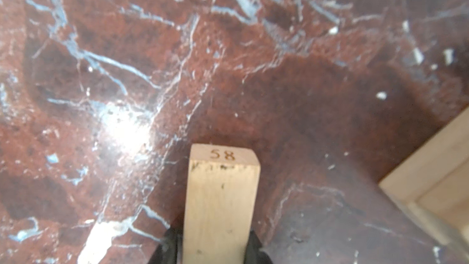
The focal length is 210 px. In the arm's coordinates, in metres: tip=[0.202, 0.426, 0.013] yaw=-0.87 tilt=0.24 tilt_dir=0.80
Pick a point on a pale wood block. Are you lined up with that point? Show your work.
Pale wood block: at (220, 204)
Spot straight below the gripper: (204, 238)
Gap right in the picture: about 0.006 m
Gap up in the picture: about 0.025 m
Picture right, in the arm's axes = (cos(yaw), sin(yaw)) = (cos(-0.87), sin(-0.87)) = (0.645, -0.764)
Picture up, in the arm's axes = (-sin(yaw), cos(yaw)) = (0.764, 0.645)
Move = gap right * picture right + gap up * picture up = 0.006 * (0.645, -0.764) + 0.025 * (0.764, 0.645) = (0.023, 0.012) m
Target = tip + move = (0.202, 0.426) + (0.023, 0.012) = (0.225, 0.438) m
Distance to move = sqrt(0.023^2 + 0.012^2) = 0.026 m
Lined up (within 0.02 m)? 0.026 >= 0.02, so no
